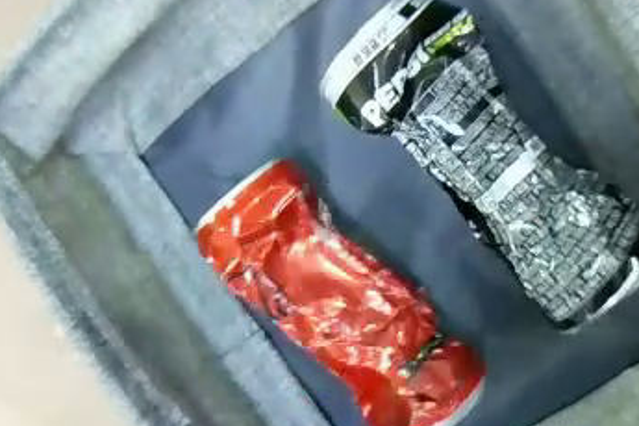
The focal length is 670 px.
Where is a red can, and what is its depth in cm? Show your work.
Position in the image: (267, 236)
Opposite edges: (229, 193), (456, 422)
Size in pixels = √((456 - 229)² + (422 - 193)²) = 322 px
Real size ≈ 12.1 cm
Depth = focal length × real size / size in pixels = 670 × 12.1 / 322 = 25.2 cm
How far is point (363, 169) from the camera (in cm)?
27.5
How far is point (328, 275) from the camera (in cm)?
25.2
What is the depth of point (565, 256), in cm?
21.9
